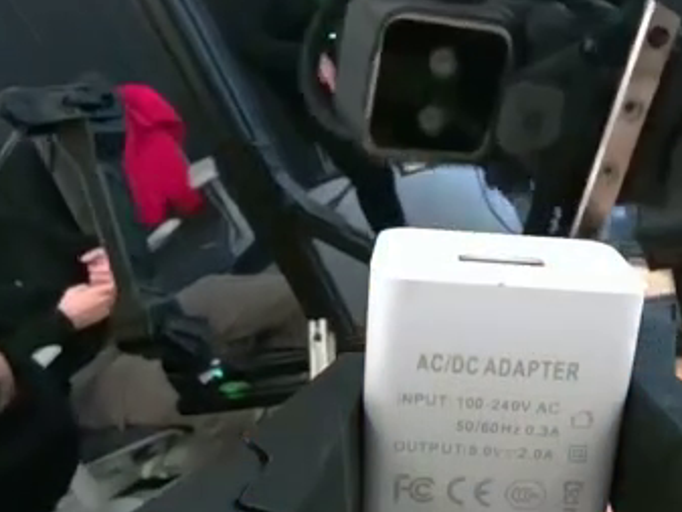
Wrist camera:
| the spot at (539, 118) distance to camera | 7 inches |
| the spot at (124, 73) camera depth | 122 inches |
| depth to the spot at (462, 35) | 7 inches |
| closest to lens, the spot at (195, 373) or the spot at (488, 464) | The spot at (488, 464) |
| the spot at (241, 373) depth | 34 inches |
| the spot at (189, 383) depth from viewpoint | 33 inches |
